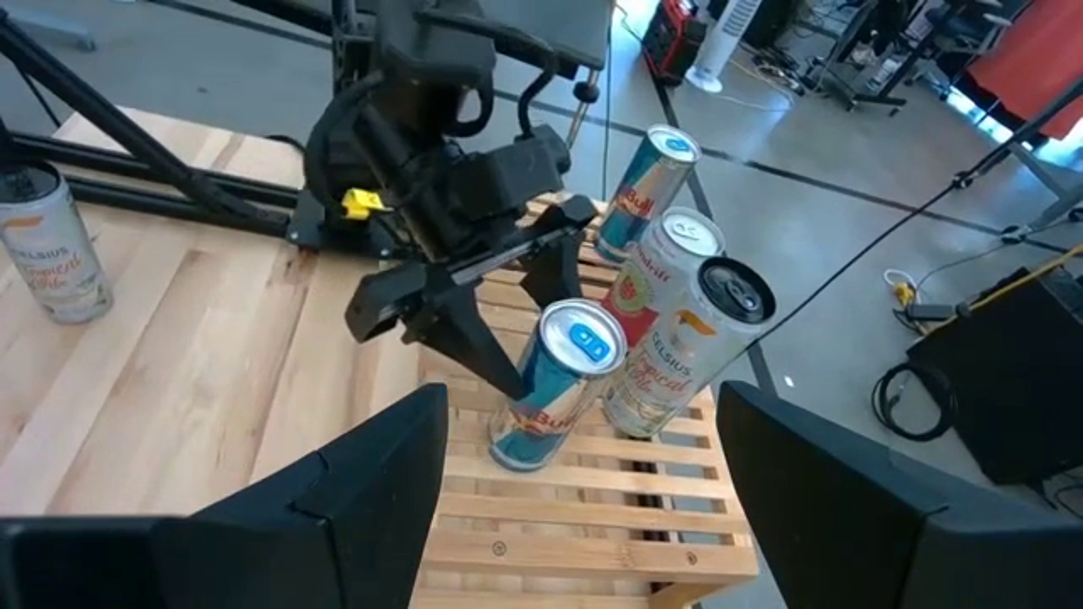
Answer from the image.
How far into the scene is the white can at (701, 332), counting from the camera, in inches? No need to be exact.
Depth: 13 in.
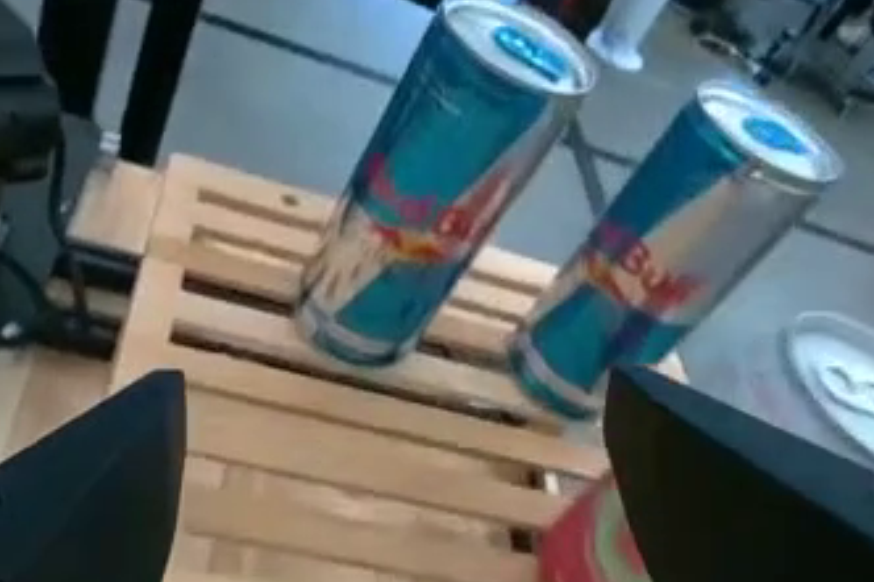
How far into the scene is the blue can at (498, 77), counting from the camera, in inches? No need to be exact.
Depth: 10 in.
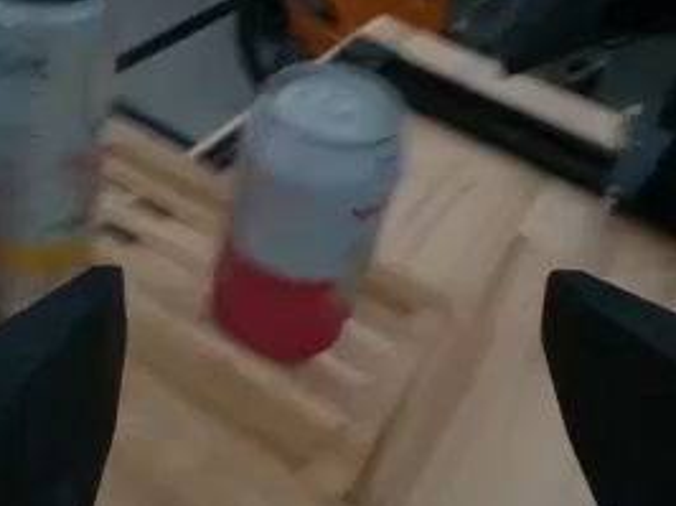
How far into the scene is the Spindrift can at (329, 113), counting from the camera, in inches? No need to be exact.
Depth: 12 in.
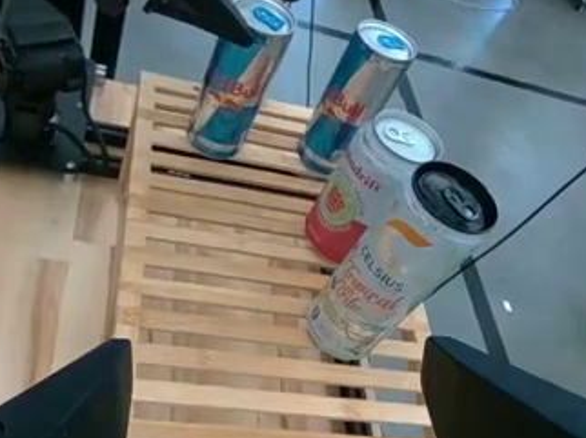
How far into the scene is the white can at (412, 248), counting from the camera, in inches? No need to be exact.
Depth: 13 in.
